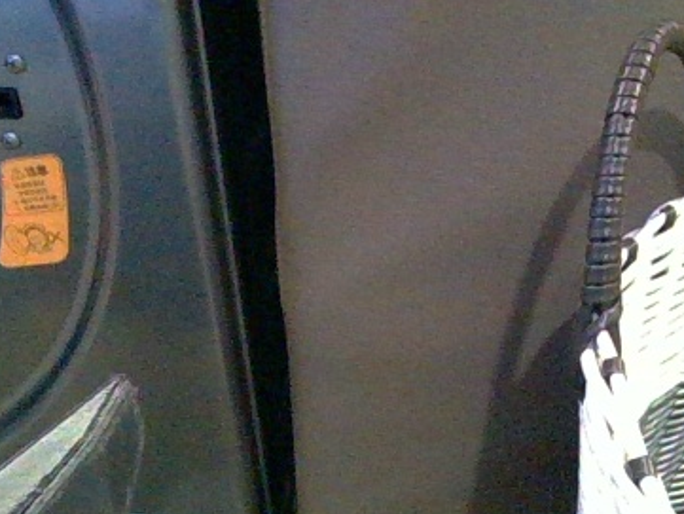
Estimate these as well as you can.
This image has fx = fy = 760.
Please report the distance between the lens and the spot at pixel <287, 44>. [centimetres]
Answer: That's 34.2 centimetres.
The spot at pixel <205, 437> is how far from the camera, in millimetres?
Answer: It's 448 millimetres away.
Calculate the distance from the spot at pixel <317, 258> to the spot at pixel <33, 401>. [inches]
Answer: My estimate is 7.4 inches.
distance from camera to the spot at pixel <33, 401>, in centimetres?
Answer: Estimated at 44.3 centimetres.
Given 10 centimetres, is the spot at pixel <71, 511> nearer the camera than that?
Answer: yes
